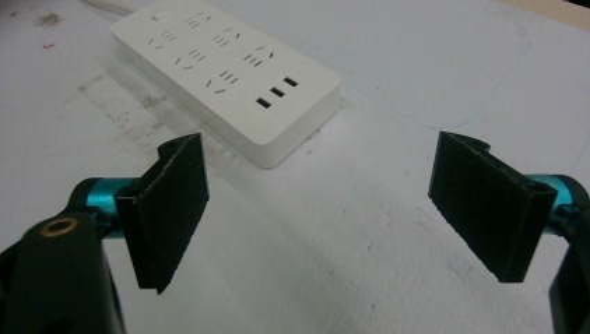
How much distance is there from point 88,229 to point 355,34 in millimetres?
298

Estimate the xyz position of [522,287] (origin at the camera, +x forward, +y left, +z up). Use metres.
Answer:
(0.168, -0.127, -0.067)

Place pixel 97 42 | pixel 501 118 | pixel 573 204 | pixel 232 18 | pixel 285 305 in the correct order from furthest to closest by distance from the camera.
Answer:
pixel 97 42
pixel 232 18
pixel 501 118
pixel 285 305
pixel 573 204

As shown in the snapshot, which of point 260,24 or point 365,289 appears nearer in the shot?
point 365,289

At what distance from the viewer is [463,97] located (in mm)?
248

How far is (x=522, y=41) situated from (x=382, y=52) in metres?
0.131

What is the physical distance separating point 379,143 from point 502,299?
12.1 cm

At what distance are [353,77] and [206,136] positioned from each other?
136 mm

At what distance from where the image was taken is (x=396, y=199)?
20.2 cm

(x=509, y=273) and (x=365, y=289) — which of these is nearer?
(x=509, y=273)

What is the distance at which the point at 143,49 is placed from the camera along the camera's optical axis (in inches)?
10.21

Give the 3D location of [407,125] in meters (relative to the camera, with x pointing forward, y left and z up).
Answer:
(0.235, -0.087, 0.032)

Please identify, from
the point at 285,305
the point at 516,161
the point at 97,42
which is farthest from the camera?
the point at 97,42

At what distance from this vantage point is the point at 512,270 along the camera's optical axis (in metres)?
0.078

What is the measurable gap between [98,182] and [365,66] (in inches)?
9.64

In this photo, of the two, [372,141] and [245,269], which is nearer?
[245,269]

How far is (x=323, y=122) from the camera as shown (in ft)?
0.779

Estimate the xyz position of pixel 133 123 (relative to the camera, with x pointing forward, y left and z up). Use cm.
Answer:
(25.2, 13.5, 3.6)

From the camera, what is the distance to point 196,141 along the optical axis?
0.106 metres

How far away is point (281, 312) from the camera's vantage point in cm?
16.8

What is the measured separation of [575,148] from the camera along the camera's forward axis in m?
0.215

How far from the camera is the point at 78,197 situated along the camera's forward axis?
8.0 cm

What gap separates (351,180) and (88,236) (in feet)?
0.556
